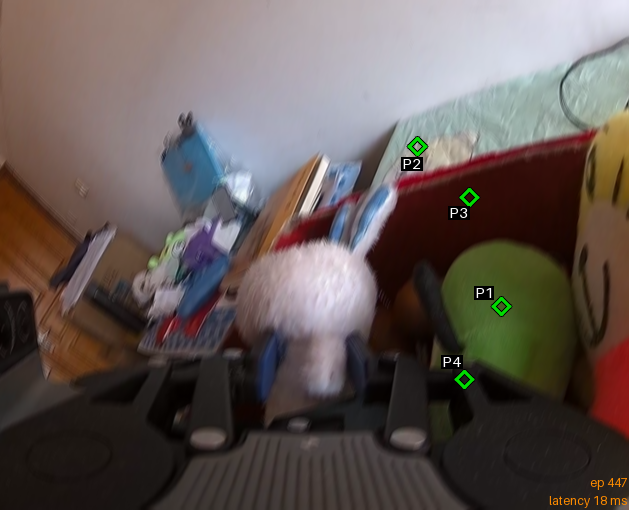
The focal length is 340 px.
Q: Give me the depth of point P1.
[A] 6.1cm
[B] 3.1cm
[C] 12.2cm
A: C
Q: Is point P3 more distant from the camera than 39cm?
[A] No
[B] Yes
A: A
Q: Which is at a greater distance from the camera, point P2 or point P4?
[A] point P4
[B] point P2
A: B
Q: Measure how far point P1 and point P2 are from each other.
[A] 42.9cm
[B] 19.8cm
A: A
